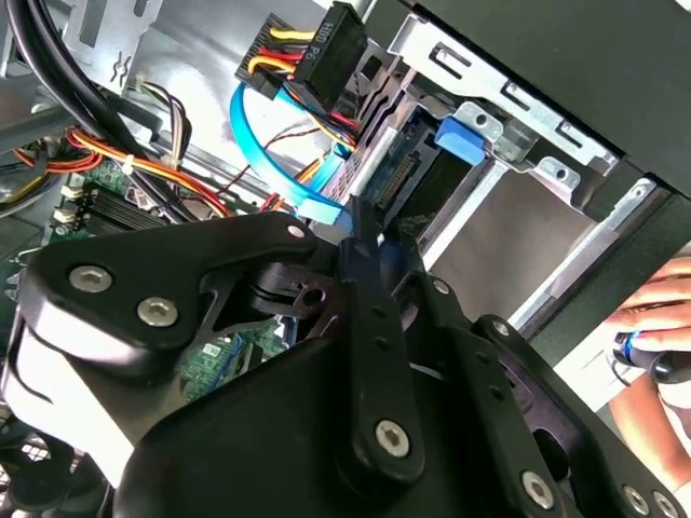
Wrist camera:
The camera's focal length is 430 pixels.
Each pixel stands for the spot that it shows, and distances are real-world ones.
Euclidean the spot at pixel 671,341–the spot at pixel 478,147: 30.1 cm.
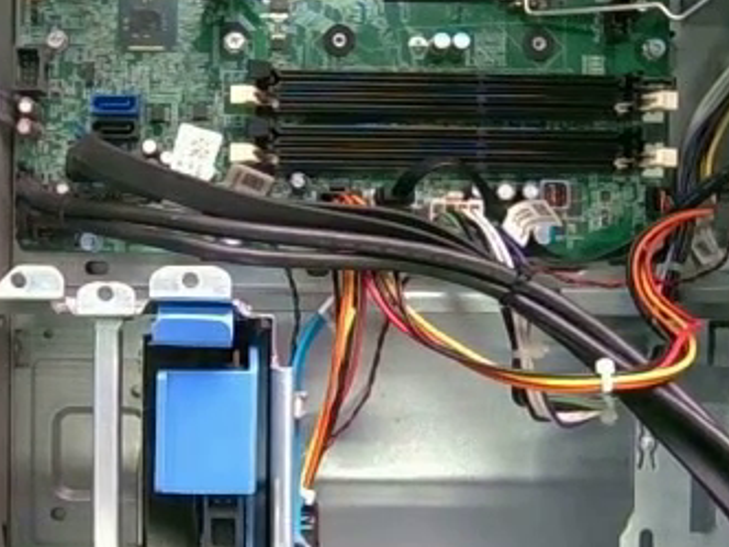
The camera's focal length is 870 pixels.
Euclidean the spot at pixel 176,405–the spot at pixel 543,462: 20.8 cm.
